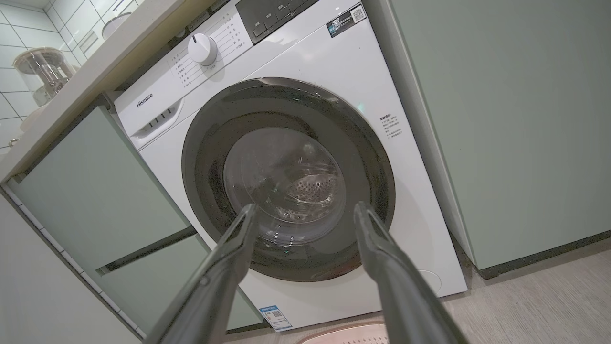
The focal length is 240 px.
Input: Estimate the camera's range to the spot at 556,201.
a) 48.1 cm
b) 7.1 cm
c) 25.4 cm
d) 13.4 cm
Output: a) 48.1 cm
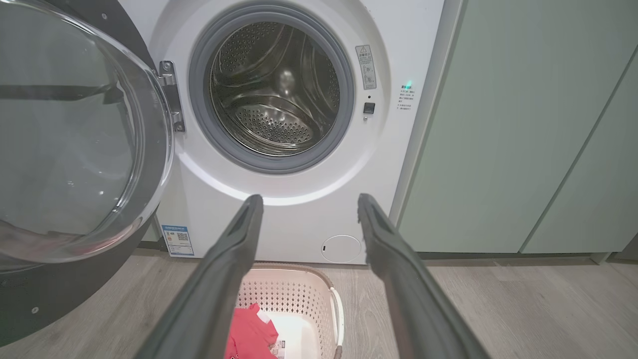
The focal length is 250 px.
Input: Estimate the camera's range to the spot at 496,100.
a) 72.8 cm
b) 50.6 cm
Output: b) 50.6 cm
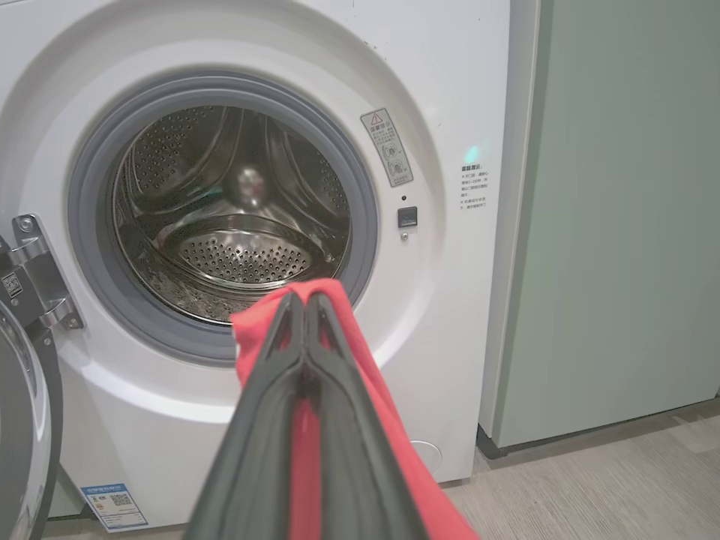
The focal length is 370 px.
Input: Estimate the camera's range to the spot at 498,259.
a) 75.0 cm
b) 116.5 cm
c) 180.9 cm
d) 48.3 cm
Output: d) 48.3 cm
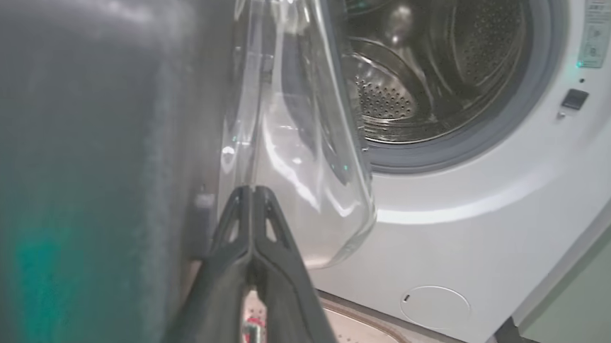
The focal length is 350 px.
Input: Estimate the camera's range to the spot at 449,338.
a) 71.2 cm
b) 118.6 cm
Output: a) 71.2 cm
